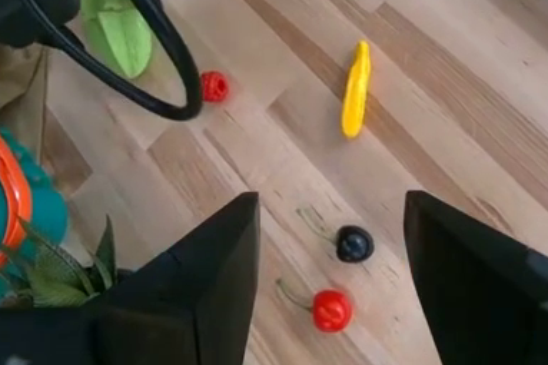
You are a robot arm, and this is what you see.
Which way does the red ball at (x=213, y=78) have to go in the picture to reach the dark berry at (x=352, y=238)? Up or down? Format: JSON
Answer:
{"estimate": "down"}
Imagine sliding the red cherry at (x=331, y=301) to where the dark berry at (x=352, y=238) is: how far left/right, up/down and forward/back does it go, by the camera's axes? In inches, please. Use signs: + is right and up and forward. Format: JSON
Answer:
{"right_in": 0.5, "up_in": 1.6, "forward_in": -0.2}
Which way must the red ball at (x=213, y=78) move to reach the red cherry at (x=331, y=301), left or right? Format: JSON
Answer:
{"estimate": "right"}
